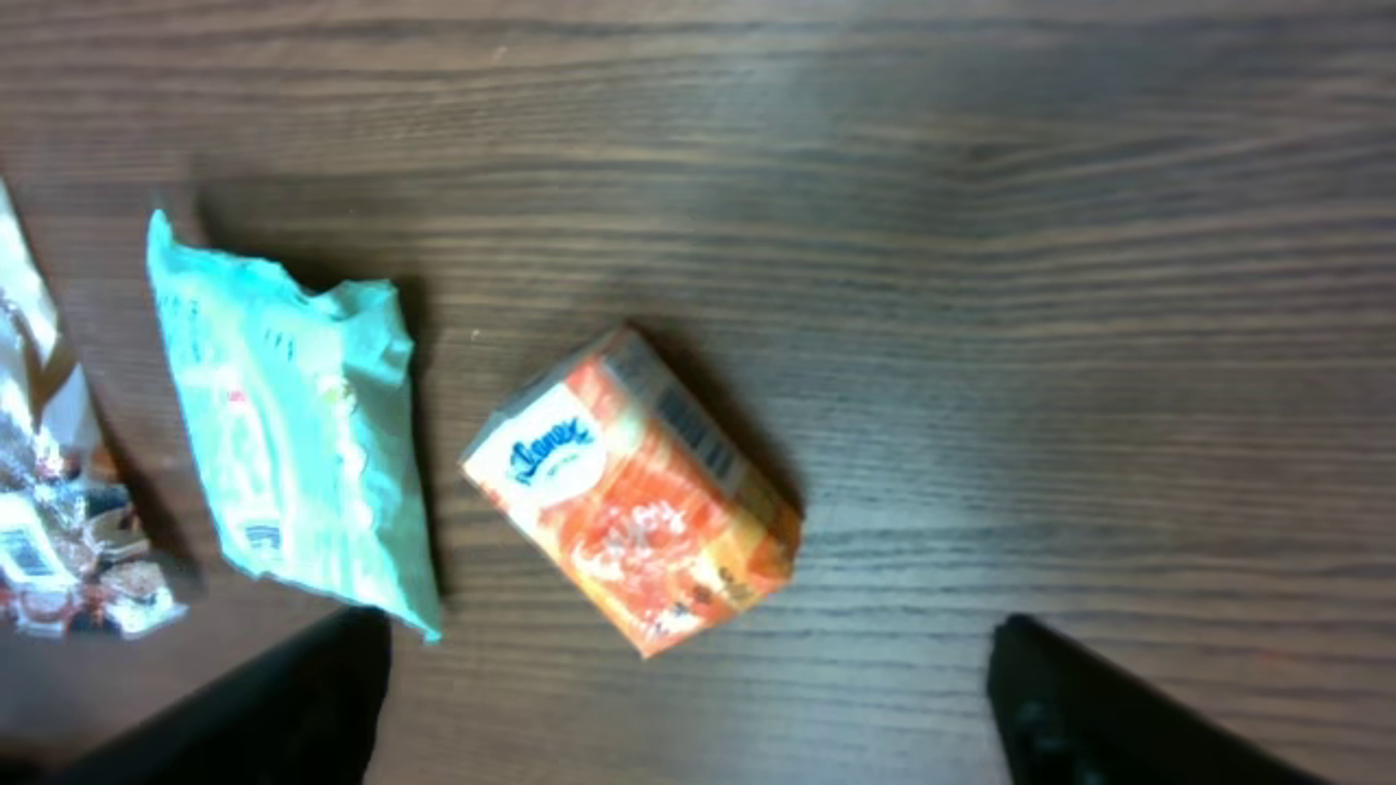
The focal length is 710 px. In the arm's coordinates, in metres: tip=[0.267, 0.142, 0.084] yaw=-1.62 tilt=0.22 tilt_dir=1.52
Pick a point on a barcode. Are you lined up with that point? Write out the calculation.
Barcode: pixel (681, 413)
Going straight down, the gripper lands at: (777, 378)
Gap right in the picture ≈ -0.021 m
Gap up in the picture ≈ -0.005 m
Picture right, in the arm's axes = (cos(yaw), sin(yaw)) = (cos(-1.62), sin(-1.62)) = (-0.049, -0.999)
Picture up, in the arm's axes = (-sin(yaw), cos(yaw)) = (0.999, -0.049)
Move = gap right · picture right + gap up · picture up = -0.021 · (-0.049, -0.999) + (-0.005) · (0.999, -0.049) = (-0.004, 0.021) m
Goal = tip + move = (0.267, 0.142) + (-0.004, 0.021) = (0.263, 0.163) m
Distance to move = √((-0.004)² + 0.021²) = 0.021 m
Lined up (within 0.02 m)? 0.021 ≥ 0.02, so no
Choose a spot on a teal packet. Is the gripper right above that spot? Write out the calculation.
Teal packet: pixel (289, 356)
Going straight down, the gripper lands at: (777, 378)
Gap right in the picture ≈ -0.117 m
Gap up in the picture ≈ 0.006 m
Picture right, in the arm's axes = (cos(yaw), sin(yaw)) = (cos(-1.62), sin(-1.62)) = (-0.049, -0.999)
Picture up, in the arm's axes = (-sin(yaw), cos(yaw)) = (0.999, -0.049)
Move = gap right · picture right + gap up · picture up = -0.117 · (-0.049, -0.999) + 0.006 · (0.999, -0.049) = (0.012, 0.117) m
Goal = tip + move = (0.267, 0.142) + (0.012, 0.117) = (0.279, 0.259) m
Distance to move = √(0.012² + 0.117²) = 0.118 m
Lined up (within 0.02 m)? 0.118 ≥ 0.02, so no
